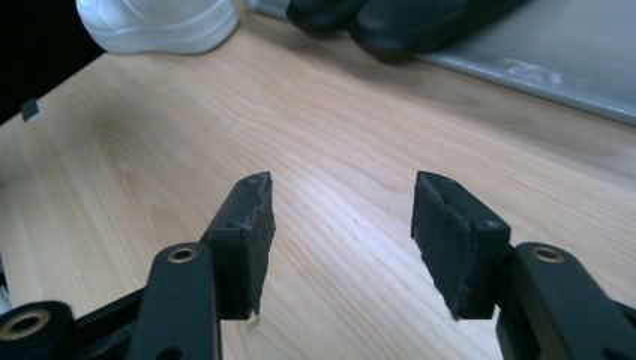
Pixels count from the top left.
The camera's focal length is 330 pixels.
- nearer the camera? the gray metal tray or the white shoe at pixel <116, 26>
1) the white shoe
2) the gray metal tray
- 2) the gray metal tray
